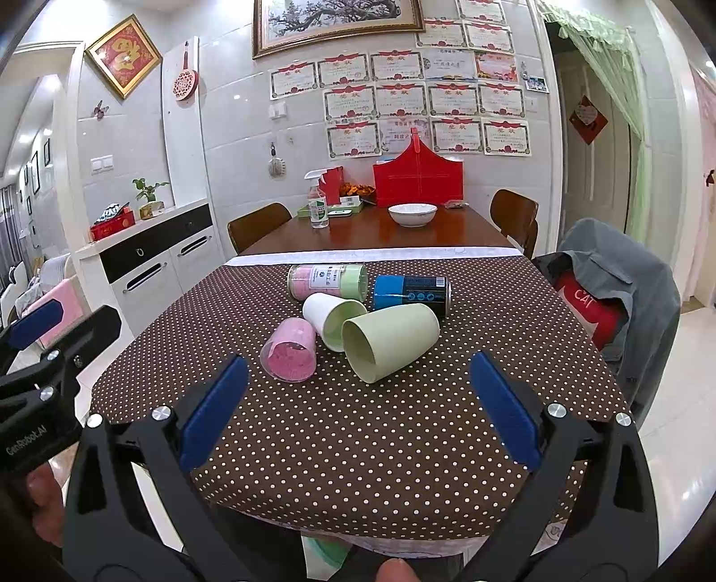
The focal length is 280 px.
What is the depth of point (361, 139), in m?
1.315
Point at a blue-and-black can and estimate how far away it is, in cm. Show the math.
Pixel: (394, 289)
Endpoints: (373, 295), (451, 297)
Size in pixels = sqrt((451 - 373)^2 + (297 - 295)^2) = 78 px
Physical size ≈ 11.3 cm
Distance from the camera = focal length * physical size / size in pixels = 280 * 11.3 / 78 = 40.6 cm
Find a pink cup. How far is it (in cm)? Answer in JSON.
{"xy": [287, 356], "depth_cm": 31.2}
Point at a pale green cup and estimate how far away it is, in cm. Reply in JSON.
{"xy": [384, 340], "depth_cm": 28.3}
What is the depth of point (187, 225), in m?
1.361
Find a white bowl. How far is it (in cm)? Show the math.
Pixel: (408, 215)
Endpoints: (390, 215), (434, 215)
Size in pixels = 434 - 390 = 44 px
Physical size ≈ 14.8 cm
Distance from the camera = focal length * physical size / size in pixels = 280 * 14.8 / 44 = 94.2 cm
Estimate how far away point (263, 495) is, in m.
0.181
